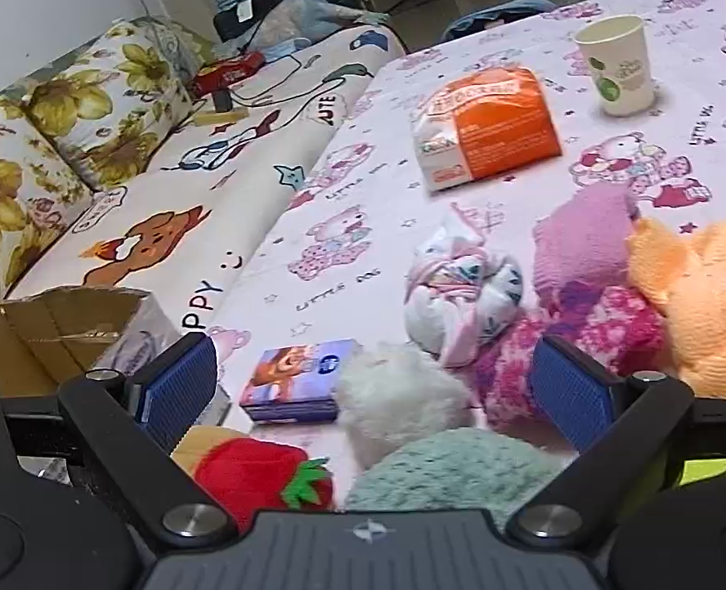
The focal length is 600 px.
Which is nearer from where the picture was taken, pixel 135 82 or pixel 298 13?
pixel 135 82

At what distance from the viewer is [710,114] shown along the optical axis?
1.356ft

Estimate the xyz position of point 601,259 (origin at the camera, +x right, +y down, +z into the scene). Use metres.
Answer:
(0.122, -0.016, 0.297)

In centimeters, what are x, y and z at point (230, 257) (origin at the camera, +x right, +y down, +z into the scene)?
(-17.9, -4.9, 81.2)

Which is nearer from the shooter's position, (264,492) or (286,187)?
(264,492)

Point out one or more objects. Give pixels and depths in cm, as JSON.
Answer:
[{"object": "floral sofa", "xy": [1, 187], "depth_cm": 101.2}]

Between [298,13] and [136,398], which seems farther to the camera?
[298,13]

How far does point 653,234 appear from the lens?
0.817 ft

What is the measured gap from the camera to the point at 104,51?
1395 millimetres

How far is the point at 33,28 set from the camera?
146.8 centimetres

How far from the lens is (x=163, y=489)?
0.068m

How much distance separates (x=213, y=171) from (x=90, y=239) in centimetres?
28.6

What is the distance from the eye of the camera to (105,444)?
0.076 m

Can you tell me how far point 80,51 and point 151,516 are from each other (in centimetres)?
174.2

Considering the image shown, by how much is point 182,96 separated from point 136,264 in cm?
80.9

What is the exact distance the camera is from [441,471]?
217 millimetres

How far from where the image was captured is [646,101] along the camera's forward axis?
18.15 inches

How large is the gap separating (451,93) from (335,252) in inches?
6.44
